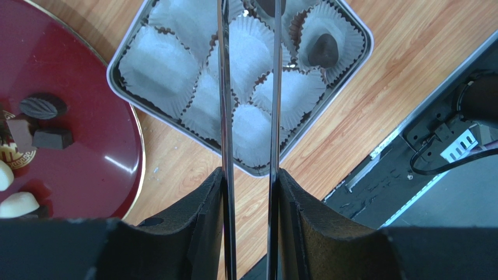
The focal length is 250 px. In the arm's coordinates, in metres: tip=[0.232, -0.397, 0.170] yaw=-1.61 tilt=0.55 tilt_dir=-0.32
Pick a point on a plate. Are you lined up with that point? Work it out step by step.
Plate: at (87, 88)
Where the gripper would land: (231, 117)
Gap right in the image: about -0.145 m
Gap up in the image: about 0.032 m
Image right, in the arm's axes = (cos(yaw), sin(yaw)) = (cos(-1.61), sin(-1.61)) = (-0.039, -0.999)
Image up, in the arm's axes = (-sin(yaw), cos(yaw)) = (0.999, -0.039)
Move = gap right * image right + gap up * image up = -0.145 * (-0.039, -0.999) + 0.032 * (0.999, -0.039) = (0.038, 0.144) m
Target = tip + move = (0.232, -0.397) + (0.038, 0.144) = (0.270, -0.253) m
Length of the move = sqrt(0.038^2 + 0.144^2) = 0.149 m
Lined up (within 0.02 m)? 0.149 >= 0.02, so no
